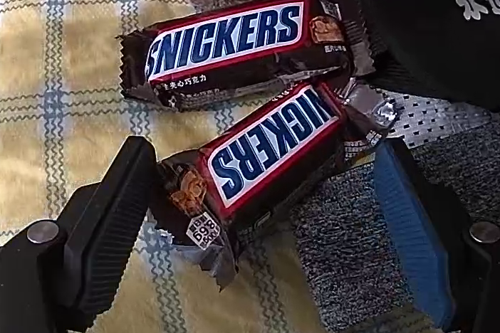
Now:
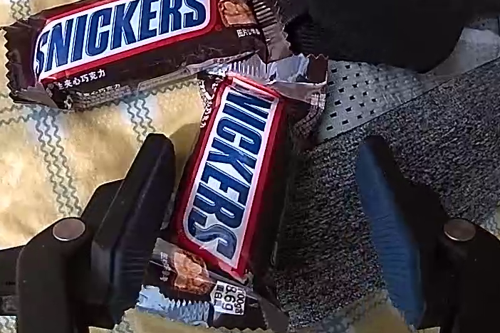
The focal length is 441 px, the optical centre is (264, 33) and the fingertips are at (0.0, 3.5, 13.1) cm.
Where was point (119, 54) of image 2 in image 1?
[219, 62]
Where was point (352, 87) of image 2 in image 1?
[421, 114]
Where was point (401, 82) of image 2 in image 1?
[471, 115]
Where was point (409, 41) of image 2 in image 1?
[485, 81]
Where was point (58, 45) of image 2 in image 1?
[166, 53]
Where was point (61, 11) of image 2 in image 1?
[171, 24]
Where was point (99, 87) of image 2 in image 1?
[200, 90]
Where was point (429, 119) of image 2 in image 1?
[489, 147]
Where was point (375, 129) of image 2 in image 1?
[437, 149]
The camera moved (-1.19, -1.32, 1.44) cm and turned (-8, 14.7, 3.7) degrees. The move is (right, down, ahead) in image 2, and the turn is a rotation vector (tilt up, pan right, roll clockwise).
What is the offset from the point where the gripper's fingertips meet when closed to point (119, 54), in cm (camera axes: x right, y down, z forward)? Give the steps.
In image 1: (219, 62)
Lens distortion: small
With the camera's turn undone = (219, 62) rotated by (8, -14.7, -3.7) degrees = (99, 7)
Disparity in y = 7 - 54 = -47 px
Pixels from centre = 7 - 33 = -26 px
Depth = (focal length × move down - pixels from centre × move ahead) / disparity = (441 × (-1.32) - (-26) × 1.44) / (-47) = (-582.12 - (-37.44)) / (-47) = -544.68 / (-47) = 11.6 cm
Right of the camera ≈ -4.0 cm
Down from the camera ≈ 0.6 cm
From the fingertips = (right, down, depth) - fingertips = (-4.0, 0.6, 11.6) - (0.0, 3.5, 13.1) = (-4.0, -2.9, -1.5) cm
Is that point where the fingertips would close? no
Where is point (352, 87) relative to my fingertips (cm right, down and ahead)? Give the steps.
In image 1: (421, 114)
Lens distortion: too large to triangulate
Estimated depth ≈ 14.0 cm
Right of the camera = (x - centre x) × depth / focal length = (352 - 264) × 14.0 / 441 = 2.8 cm
Down from the camera = (y - centre y) × depth / focal length = (87 - 33) × 14.0 / 441 = 1.7 cm
From the fingertips = (right, down, depth) - fingertips = (2.8, 1.7, 14.0) - (0.0, 3.5, 13.1) = (2.8, -1.8, 0.9) cm
Is that point where the fingertips would close? maybe
